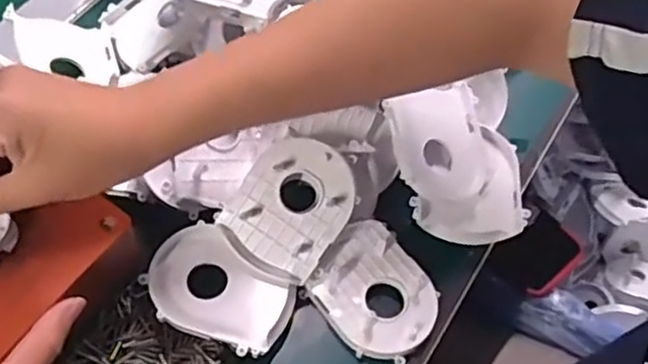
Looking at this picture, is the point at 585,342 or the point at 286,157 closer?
the point at 286,157

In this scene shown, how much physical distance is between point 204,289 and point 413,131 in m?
0.16

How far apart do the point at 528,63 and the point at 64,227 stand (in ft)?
0.83

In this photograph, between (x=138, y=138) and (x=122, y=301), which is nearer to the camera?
(x=138, y=138)

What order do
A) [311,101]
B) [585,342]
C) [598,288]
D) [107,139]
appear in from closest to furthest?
[107,139] → [311,101] → [585,342] → [598,288]

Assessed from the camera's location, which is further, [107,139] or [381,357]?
[381,357]

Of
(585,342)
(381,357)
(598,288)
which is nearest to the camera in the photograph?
(381,357)

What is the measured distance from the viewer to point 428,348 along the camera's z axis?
405 mm

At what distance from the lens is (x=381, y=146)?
0.45m

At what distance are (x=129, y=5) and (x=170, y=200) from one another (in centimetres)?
17.3

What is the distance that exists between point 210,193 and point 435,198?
14.0cm

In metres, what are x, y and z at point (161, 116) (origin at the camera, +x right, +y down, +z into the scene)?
(-0.079, -0.032, 0.334)

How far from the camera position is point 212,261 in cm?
40.6

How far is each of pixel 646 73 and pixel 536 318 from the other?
36.4 cm

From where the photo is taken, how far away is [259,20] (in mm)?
436

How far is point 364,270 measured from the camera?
0.42 metres

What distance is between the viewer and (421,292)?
41.5cm

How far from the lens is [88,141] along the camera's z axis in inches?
12.69

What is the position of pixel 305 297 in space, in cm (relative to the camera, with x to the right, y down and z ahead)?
(-1.1, 7.0, 41.8)

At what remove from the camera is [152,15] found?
1.643 feet

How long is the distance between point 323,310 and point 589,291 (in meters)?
0.48

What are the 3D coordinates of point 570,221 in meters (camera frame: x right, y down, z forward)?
(0.284, 0.046, 0.792)

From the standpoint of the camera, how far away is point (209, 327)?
1.268 feet
